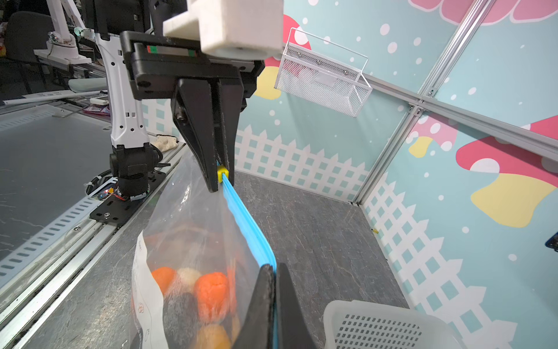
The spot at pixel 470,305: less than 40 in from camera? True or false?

True

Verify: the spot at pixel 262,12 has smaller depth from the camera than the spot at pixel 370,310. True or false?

True

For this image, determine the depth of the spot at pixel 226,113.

5.9 in, roughly.

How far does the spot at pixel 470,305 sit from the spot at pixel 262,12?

Close to 24.8 in.

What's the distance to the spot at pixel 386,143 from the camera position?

Its depth is about 29.7 in.

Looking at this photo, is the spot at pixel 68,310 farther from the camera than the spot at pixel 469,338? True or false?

False

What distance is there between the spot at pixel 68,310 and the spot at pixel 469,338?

Just about 29.0 in.

